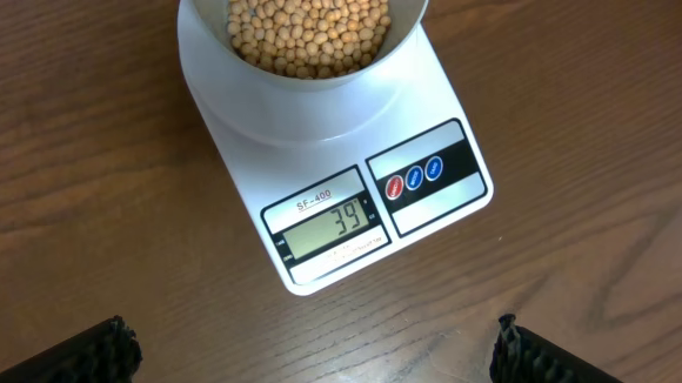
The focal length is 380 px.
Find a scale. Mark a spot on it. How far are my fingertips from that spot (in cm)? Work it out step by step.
Where the fingertips would meet: pixel (314, 346), depth: about 9.5 cm
Scale: pixel (291, 153), depth: about 23.5 cm
Ahead = object depth - fingertip depth = 23.5 - 9.5 = 14.0 cm
Right of the fingertips: about -1.6 cm
Down from the fingertips: about -7.0 cm
Straight-line distance = sqrt(ahead^2 + right^2 + down^2) = sqrt(14.0^2 + (-1.6)^2 + (-7.0)^2) = 15.7 cm
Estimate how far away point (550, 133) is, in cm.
27.3
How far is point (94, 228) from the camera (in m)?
0.248
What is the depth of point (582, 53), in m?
0.277
